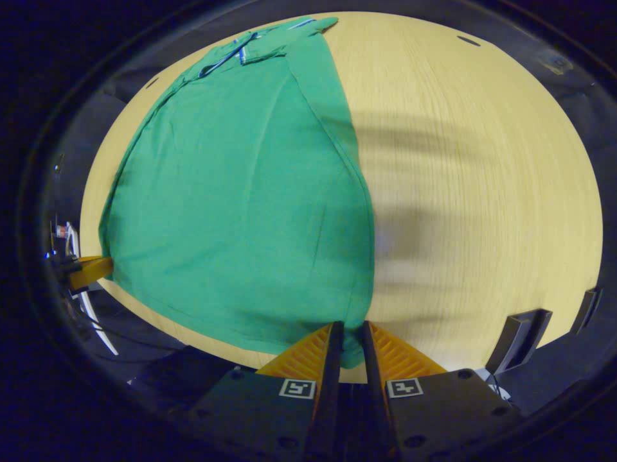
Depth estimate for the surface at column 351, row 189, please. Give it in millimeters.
approx. 130 millimeters
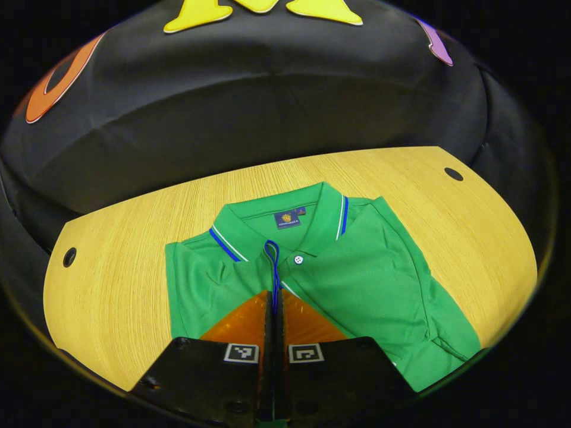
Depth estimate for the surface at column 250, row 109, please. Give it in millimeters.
approx. 248 millimeters
